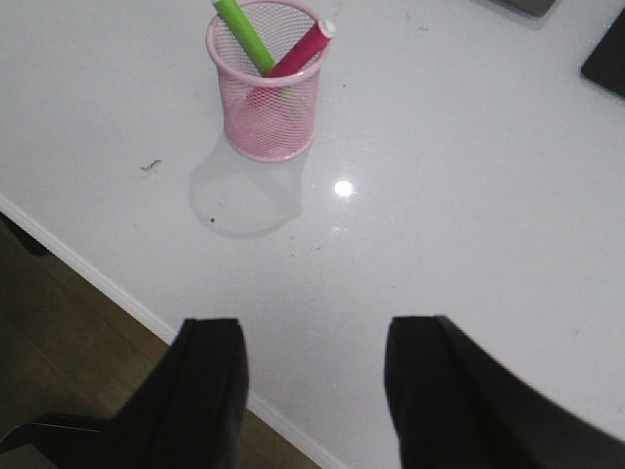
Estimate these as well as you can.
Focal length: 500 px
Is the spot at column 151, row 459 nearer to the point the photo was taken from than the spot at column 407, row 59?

yes

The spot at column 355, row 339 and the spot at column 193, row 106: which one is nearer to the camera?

the spot at column 355, row 339

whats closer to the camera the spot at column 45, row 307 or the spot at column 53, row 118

the spot at column 53, row 118

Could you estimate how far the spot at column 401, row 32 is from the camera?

51.6cm

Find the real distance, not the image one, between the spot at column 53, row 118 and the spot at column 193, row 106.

12.0cm

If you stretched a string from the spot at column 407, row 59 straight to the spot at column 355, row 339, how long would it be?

28.9cm

